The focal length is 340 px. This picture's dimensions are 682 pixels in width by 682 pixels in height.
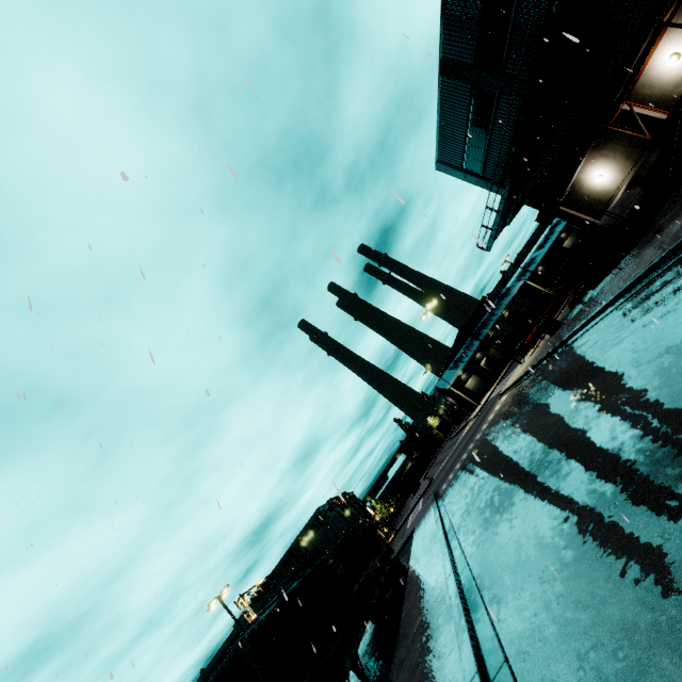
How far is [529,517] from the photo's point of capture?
7965 mm

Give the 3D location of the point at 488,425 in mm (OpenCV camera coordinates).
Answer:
(12024, 6902, 27781)

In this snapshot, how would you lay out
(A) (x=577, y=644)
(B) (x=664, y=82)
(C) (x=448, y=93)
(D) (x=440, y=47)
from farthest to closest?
(C) (x=448, y=93)
(D) (x=440, y=47)
(B) (x=664, y=82)
(A) (x=577, y=644)

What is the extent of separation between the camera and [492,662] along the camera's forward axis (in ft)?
17.7

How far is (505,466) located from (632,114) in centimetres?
1923

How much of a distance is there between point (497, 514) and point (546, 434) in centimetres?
300

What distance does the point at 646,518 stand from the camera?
4391 mm

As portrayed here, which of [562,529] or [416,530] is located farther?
[416,530]

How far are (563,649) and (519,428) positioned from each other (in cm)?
1240

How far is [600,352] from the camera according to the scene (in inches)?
442

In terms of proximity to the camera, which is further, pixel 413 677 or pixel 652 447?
pixel 413 677

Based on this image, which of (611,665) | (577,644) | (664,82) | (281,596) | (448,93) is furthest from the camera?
(448,93)

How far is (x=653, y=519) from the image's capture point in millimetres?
4258

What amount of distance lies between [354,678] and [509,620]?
14.2 metres

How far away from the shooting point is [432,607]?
370 inches

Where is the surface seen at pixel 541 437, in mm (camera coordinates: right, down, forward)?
(6613, 3175, 11227)

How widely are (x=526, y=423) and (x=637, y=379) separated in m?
8.14

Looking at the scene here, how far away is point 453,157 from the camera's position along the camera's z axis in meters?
27.7

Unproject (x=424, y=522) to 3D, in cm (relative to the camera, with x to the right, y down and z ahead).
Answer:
(573, 1245, 2338)

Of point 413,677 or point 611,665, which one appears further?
point 413,677

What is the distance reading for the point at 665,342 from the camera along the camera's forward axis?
7.16 metres

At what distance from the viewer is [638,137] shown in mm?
16766

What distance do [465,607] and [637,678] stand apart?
199 inches
